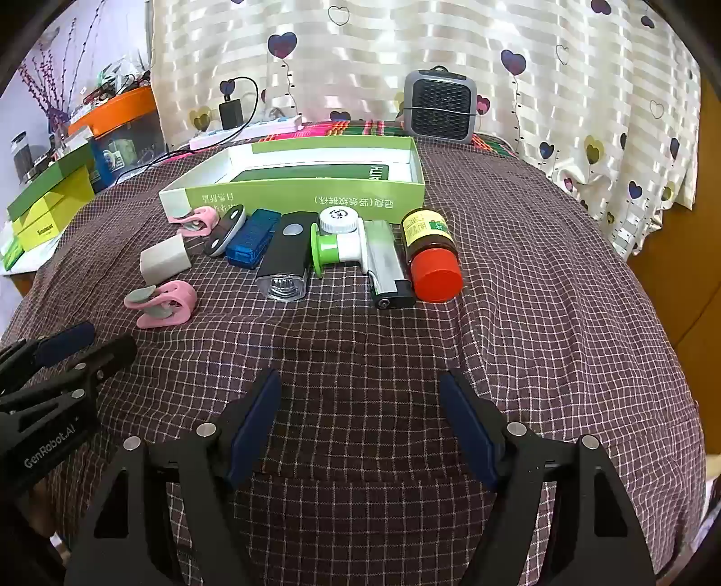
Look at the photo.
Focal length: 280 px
- the depth at the red-capped bottle in millimetres? Number only. Not visible? Then just say NOT_FOUND.
= 141
- Is the point at (548, 314) set back farther from the camera than the point at (180, 427)? True or false?
= True.
- How far does the grey fan heater at (440, 108) sit from the point at (188, 340) in millimetres? Number only. Not visible? Then just say NOT_FOUND.
= 444
- Which has the lower depth value, the point at (546, 317) or the point at (171, 144)?
= point at (546, 317)
- Find a checkered brown cloth. Give the pixel, then the depth in millimetres. Not visible? Then just say NOT_FOUND.
= (541, 293), 158 millimeters
